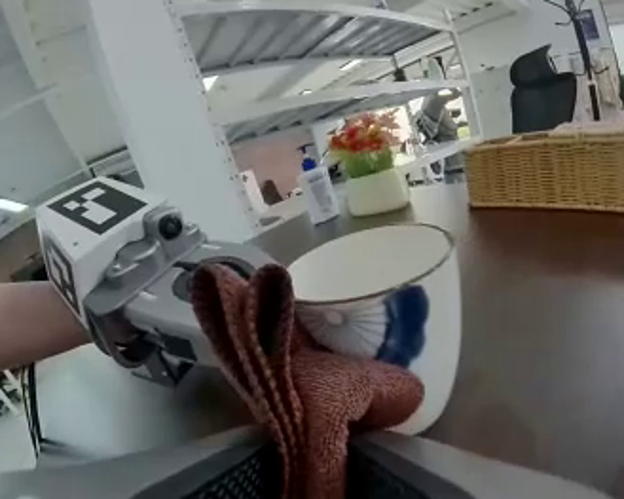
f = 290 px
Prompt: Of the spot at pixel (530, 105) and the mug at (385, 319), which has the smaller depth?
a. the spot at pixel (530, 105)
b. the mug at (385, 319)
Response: b. the mug at (385, 319)

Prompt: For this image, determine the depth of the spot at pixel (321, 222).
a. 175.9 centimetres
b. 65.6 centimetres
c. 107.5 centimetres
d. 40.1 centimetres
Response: b. 65.6 centimetres

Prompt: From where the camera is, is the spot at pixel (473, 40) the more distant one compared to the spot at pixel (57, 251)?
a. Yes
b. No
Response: a. Yes

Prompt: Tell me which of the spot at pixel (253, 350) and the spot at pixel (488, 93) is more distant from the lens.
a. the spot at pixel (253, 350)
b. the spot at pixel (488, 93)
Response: b. the spot at pixel (488, 93)

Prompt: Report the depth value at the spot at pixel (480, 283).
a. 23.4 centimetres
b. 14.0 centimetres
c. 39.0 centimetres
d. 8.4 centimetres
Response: a. 23.4 centimetres

